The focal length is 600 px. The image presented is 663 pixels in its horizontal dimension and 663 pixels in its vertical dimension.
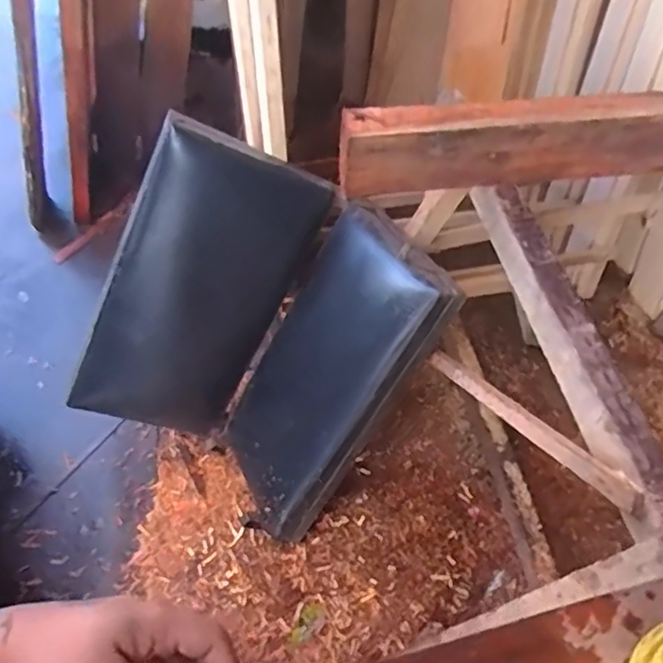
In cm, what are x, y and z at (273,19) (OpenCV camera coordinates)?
(-10.0, -53.9, 103.2)

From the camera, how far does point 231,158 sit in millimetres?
1111

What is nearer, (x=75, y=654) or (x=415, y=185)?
(x=75, y=654)

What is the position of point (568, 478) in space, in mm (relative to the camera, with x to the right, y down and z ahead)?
(570, 354, 1439)

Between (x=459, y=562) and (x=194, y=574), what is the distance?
592 millimetres

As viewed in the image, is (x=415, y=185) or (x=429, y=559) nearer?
(x=415, y=185)

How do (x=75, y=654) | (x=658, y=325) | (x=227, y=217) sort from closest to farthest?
(x=75, y=654)
(x=227, y=217)
(x=658, y=325)

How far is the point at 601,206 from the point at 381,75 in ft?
2.70

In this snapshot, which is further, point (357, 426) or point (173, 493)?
point (173, 493)

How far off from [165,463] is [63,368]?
376mm

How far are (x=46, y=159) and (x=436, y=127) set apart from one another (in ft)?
3.79

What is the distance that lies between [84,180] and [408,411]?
113.8cm

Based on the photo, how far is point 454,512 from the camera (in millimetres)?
1403

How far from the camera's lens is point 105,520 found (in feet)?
4.67

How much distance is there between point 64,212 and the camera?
5.661ft

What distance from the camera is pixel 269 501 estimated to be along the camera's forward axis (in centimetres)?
130.1

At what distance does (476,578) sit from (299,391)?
1.890ft

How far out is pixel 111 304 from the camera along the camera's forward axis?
1.23 metres

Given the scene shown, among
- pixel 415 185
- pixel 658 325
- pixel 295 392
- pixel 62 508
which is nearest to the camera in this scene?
pixel 415 185

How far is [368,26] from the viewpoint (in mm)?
1872

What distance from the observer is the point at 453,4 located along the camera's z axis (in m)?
1.74

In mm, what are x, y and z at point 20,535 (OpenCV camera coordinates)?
(-728, 478, 1401)

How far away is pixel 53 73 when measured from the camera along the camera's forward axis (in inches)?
60.48
